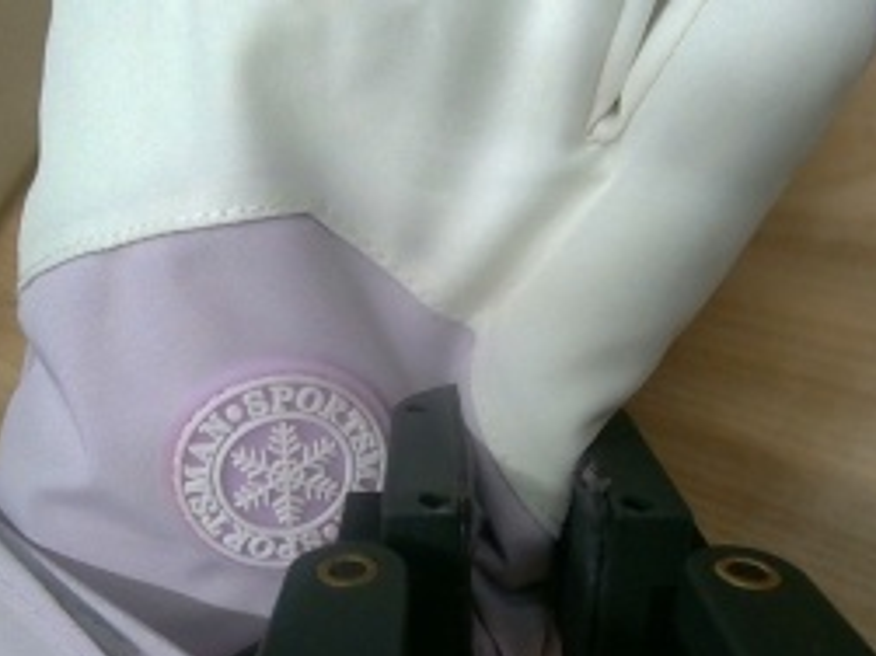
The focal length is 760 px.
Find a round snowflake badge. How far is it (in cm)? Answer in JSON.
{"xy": [280, 472], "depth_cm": 8.9}
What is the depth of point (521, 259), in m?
0.09
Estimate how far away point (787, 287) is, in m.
0.14
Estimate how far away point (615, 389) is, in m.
0.09
